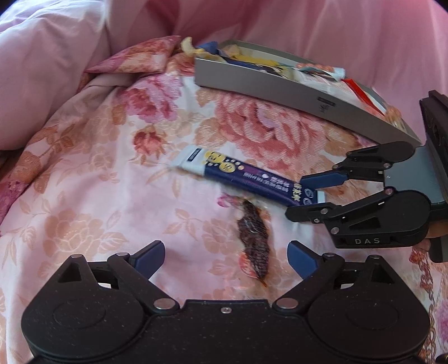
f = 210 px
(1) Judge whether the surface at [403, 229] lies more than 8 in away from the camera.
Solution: No
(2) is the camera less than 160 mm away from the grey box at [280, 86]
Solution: No
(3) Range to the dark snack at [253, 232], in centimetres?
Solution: 18.5 cm or so.
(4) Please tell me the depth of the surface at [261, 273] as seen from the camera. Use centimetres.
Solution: The surface at [261, 273] sits about 16.3 cm away.
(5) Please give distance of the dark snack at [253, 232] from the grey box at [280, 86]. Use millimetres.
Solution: That's roughly 166 mm.
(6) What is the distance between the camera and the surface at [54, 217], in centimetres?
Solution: It's 14.2 cm away.
